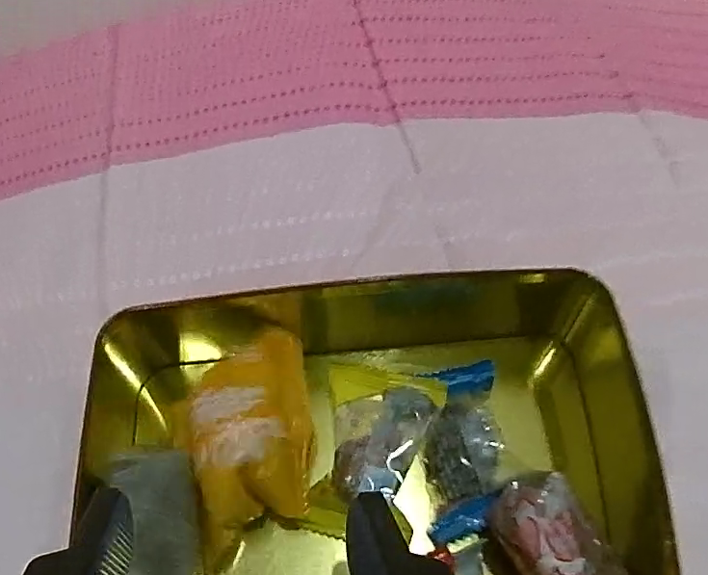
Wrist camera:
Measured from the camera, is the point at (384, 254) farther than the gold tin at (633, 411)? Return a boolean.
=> True
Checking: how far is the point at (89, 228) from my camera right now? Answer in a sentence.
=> In this image, the depth of the point at (89, 228) is roughly 27.4 centimetres.
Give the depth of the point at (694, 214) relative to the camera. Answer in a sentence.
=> The point at (694, 214) is at a depth of 28.3 centimetres.
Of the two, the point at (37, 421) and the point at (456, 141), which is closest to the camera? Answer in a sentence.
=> Between the point at (37, 421) and the point at (456, 141), the one closer to the camera is the point at (37, 421).
